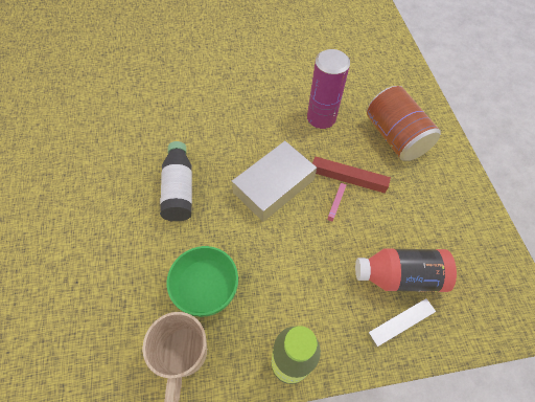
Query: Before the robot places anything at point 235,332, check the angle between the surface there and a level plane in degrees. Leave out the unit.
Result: 0
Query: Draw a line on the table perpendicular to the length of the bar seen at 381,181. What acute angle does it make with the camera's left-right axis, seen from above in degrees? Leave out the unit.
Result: 72
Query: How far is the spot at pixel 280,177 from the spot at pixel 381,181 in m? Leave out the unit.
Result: 0.163
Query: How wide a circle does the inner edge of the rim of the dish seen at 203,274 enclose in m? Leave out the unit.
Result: 0.090
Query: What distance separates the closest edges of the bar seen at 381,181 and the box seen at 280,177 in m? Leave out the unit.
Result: 0.007
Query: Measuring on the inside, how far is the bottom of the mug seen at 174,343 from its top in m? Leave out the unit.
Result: 0.058
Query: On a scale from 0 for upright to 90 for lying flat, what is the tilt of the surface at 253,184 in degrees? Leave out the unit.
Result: 90
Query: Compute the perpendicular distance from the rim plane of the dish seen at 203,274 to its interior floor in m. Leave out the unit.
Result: 0.027
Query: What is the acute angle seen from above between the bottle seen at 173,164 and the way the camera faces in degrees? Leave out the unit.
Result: 7
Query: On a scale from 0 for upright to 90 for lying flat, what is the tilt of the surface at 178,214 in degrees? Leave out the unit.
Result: 0
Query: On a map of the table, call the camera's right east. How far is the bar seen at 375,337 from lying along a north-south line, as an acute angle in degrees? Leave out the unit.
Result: 61
